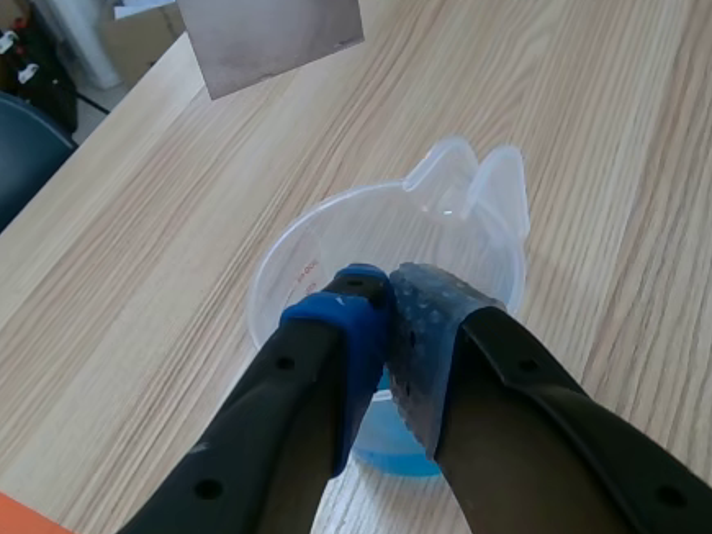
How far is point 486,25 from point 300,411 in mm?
431

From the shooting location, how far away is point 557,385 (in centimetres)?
8.7

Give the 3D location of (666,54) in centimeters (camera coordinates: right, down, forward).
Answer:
(18.1, -12.3, 38.8)

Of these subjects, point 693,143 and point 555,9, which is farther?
point 555,9

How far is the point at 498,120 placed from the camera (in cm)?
38.8

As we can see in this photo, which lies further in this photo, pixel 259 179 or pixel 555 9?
pixel 555 9

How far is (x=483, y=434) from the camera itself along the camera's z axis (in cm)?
9.5

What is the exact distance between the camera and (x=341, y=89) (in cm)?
45.3

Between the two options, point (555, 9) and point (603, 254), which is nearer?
point (603, 254)

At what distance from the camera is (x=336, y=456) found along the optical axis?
0.106 m

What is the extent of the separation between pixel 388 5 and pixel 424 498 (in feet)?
1.294

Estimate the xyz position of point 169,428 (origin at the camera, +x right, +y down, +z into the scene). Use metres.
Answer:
(-0.089, 0.077, 0.300)

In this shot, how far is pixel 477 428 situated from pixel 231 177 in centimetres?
34.5

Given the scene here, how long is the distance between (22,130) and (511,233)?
425 millimetres

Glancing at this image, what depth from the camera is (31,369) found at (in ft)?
1.145

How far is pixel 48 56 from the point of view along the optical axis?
1.978 meters

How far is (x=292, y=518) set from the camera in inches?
3.14

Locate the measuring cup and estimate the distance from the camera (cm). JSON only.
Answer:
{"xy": [485, 231], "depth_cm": 23.0}
